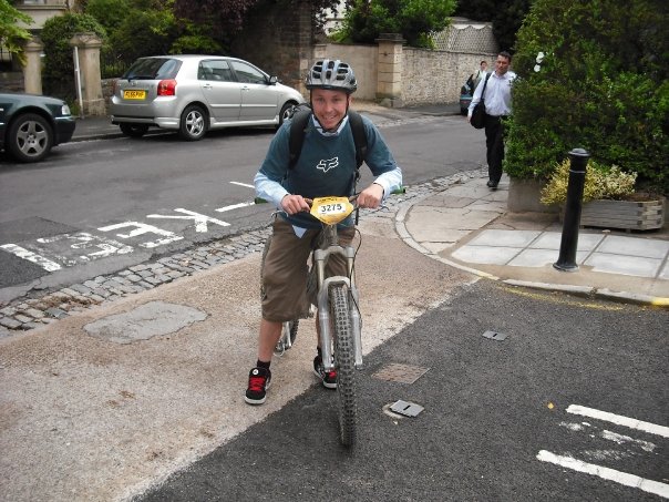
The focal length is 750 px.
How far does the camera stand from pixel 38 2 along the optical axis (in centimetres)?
2344

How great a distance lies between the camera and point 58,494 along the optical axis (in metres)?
3.43

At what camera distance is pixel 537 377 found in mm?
4824

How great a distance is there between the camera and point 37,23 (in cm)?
2298

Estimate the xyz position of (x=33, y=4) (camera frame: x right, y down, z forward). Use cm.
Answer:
(-931, -761, 2308)

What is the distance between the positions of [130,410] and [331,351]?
122 cm

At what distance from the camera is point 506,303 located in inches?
245

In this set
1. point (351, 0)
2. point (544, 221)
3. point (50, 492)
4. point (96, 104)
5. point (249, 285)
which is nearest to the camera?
point (50, 492)

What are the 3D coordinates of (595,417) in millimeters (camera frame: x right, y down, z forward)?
(1498, 954, 4281)

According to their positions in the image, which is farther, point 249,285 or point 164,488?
point 249,285

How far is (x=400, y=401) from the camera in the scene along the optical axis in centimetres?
441

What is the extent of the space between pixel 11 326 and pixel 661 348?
4748mm

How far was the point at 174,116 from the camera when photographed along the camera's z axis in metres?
14.8

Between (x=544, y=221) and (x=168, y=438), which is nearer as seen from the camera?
(x=168, y=438)

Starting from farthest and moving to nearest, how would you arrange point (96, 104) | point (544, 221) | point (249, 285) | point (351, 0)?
point (351, 0), point (96, 104), point (544, 221), point (249, 285)

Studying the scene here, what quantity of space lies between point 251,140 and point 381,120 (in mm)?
7206

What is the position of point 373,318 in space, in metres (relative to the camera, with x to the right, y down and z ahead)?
(0.31, 0.52, 5.79)

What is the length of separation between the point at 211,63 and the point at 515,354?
1199cm

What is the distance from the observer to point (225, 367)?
4.89 metres

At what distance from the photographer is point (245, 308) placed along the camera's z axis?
598 centimetres

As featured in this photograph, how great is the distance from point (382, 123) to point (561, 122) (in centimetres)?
1280

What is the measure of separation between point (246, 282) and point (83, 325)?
1568 millimetres
